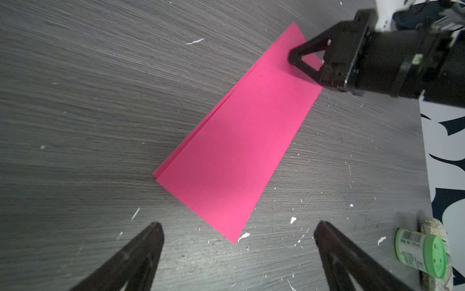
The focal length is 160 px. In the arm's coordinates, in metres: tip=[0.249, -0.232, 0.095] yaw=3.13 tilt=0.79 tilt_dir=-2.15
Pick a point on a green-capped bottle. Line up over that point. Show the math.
Green-capped bottle: at (420, 252)
Going straight down, the gripper lands at: (198, 207)
Offset right in the image ≈ 0.417 m
Offset up in the image ≈ -0.111 m
Image right, in the arm's axes = (cos(yaw), sin(yaw)) = (cos(3.13), sin(3.13)) = (-1.000, 0.012)
Image up, in the arm's axes = (-sin(yaw), cos(yaw)) = (-0.012, -1.000)
Move = offset right · image right + offset up · image up = 0.417 · (-1.000, 0.012) + (-0.111) · (-0.012, -1.000) = (-0.416, 0.116) m
New position = tip + move = (0.249, -0.232) + (-0.416, 0.116) = (-0.167, -0.116) m
Distance to move = √((-0.416)² + 0.116²) = 0.432 m
Lined up already (within 0.02 m)? 0.432 ≥ 0.02, so no
